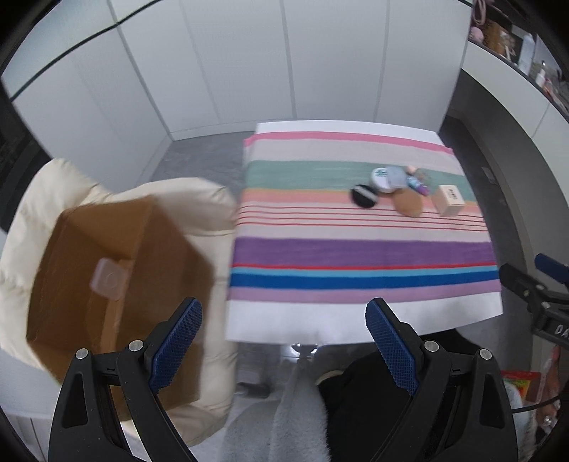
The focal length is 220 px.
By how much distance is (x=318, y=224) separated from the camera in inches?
15.23

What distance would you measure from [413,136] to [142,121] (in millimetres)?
1402

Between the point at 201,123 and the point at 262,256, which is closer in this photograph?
the point at 262,256

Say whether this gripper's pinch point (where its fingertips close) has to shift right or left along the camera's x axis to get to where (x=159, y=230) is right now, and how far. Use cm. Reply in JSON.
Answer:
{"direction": "left", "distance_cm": 15.0}

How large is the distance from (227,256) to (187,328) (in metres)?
0.35

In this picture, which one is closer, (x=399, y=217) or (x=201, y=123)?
(x=399, y=217)

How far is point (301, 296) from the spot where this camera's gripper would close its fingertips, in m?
0.21

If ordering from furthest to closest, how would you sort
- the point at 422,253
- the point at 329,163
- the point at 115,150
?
the point at 115,150
the point at 329,163
the point at 422,253

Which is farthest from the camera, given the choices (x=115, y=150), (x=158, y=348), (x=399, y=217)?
(x=115, y=150)

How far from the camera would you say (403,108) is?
36.51 inches

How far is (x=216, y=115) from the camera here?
3.783 feet

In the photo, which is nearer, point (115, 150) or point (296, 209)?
point (296, 209)

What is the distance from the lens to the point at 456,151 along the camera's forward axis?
1.06m

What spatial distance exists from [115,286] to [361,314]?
1.642 ft

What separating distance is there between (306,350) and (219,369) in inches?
17.43

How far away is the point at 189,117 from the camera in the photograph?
1159 millimetres

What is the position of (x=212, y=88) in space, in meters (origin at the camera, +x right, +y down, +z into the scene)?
(-0.403, -0.859, 0.974)

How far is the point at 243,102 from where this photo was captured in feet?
3.48

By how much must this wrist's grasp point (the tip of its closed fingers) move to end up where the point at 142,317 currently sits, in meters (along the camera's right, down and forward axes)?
(-0.156, 0.050, 0.065)

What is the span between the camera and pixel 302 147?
0.48 m

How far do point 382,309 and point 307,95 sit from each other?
121.0 cm

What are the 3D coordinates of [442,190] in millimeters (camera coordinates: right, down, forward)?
(319, -100, 345)

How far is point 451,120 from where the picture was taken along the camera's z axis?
1234 mm

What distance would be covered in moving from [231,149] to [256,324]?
113.4cm

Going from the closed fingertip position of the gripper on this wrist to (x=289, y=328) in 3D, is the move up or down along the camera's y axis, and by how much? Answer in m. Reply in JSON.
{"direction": "down", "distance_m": 0.099}

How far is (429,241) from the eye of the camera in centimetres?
34.8

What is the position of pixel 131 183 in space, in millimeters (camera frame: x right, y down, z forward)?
(-891, -335, 1032)
